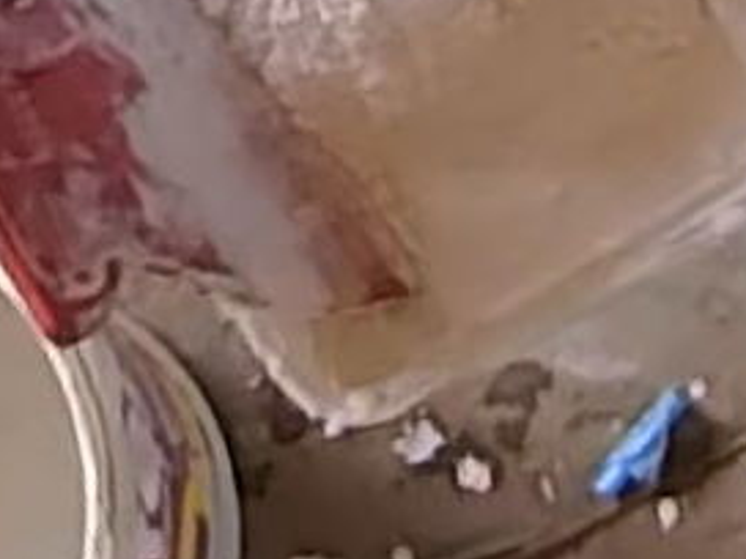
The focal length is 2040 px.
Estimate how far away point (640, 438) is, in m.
0.66
